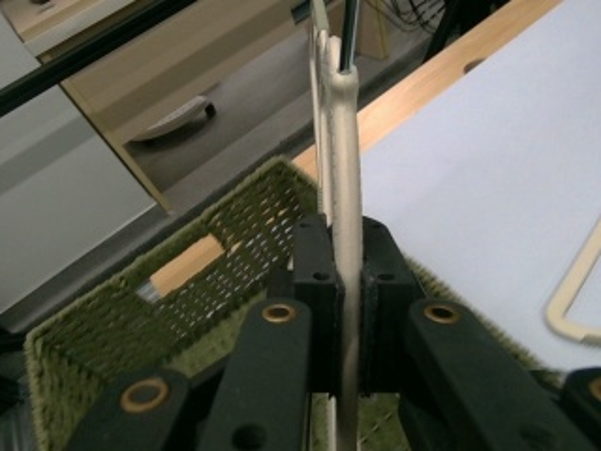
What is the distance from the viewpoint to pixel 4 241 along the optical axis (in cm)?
127.1

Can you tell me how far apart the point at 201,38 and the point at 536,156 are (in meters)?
1.225

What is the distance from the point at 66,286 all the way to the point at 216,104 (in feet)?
3.548

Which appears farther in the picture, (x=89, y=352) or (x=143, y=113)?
(x=143, y=113)

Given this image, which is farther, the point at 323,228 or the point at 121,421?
the point at 323,228

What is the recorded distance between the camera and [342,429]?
0.087 m

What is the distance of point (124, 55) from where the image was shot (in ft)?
4.100

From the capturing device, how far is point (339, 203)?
3.38 inches

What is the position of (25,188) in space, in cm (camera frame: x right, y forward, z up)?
(-84.4, 123.0, 11.2)

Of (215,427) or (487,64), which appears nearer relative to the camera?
(215,427)

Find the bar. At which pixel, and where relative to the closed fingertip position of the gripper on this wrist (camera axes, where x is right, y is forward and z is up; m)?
(94, 49), offset (-0.471, 0.792, 0.403)

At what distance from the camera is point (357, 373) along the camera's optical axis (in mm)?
86

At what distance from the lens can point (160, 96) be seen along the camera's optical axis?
1379 millimetres

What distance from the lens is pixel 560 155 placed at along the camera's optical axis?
42.3 centimetres

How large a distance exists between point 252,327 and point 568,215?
1.312ft

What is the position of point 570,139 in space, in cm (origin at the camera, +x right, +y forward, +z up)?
(28.5, 43.1, 9.0)

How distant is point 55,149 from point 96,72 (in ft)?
0.873

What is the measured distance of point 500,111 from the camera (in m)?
0.491
